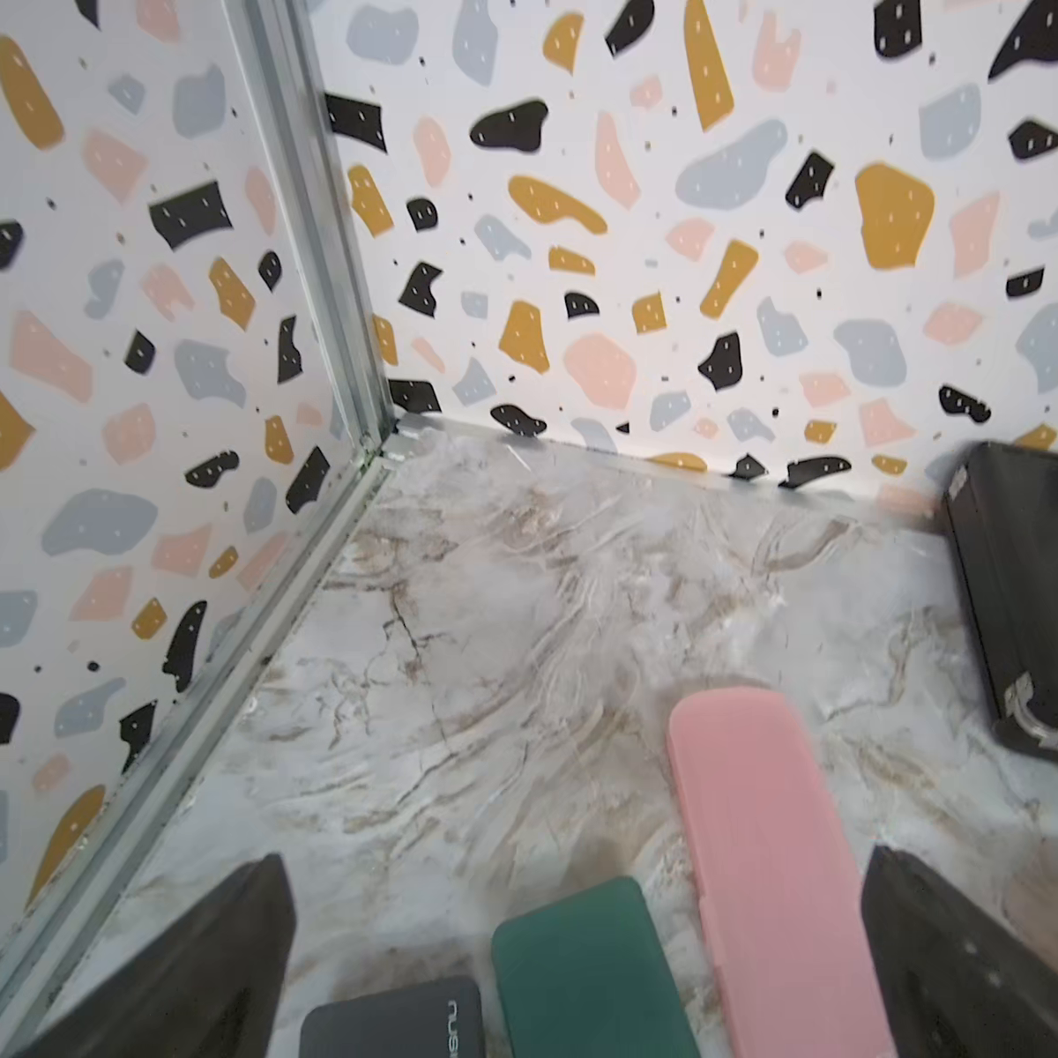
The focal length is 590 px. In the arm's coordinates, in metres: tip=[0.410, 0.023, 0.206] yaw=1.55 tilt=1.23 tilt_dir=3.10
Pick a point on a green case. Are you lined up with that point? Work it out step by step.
Green case: pixel (590, 997)
Spot straight below the gripper: (555, 1052)
Error right in the picture ≈ 0.014 m
Error up in the picture ≈ 0.015 m
Picture right, in the arm's axes = (cos(yaw), sin(yaw)) = (cos(1.55), sin(1.55)) = (0.021, 1.000)
Picture up, in the arm's axes = (-sin(yaw), cos(yaw)) = (-1.000, 0.021)
Move = error right × picture right + error up × picture up = 0.014 × (0.021, 1.000) + 0.015 × (-1.000, 0.021) = (-0.015, 0.014) m
Target = tip + move = (0.410, 0.023) + (-0.015, 0.014) = (0.395, 0.037) m
Distance to move = √((-0.015)² + 0.014²) = 0.021 m
Lined up (within 0.02 m)? 0.021 ≥ 0.02, so no
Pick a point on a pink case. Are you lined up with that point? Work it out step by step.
Pink case: pixel (778, 875)
Spot straight below the gripper: (555, 1052)
Error right in the picture ≈ 0.105 m
Error up in the picture ≈ 0.062 m
Picture right, in the arm's axes = (cos(yaw), sin(yaw)) = (cos(1.55), sin(1.55)) = (0.021, 1.000)
Picture up, in the arm's axes = (-sin(yaw), cos(yaw)) = (-1.000, 0.021)
Move = error right × picture right + error up × picture up = 0.105 × (0.021, 1.000) + 0.062 × (-1.000, 0.021) = (-0.060, 0.106) m
Target = tip + move = (0.410, 0.023) + (-0.060, 0.106) = (0.350, 0.129) m
Distance to move = √((-0.060)² + 0.106²) = 0.122 m
Lined up (within 0.02 m)? 0.122 ≥ 0.02, so no
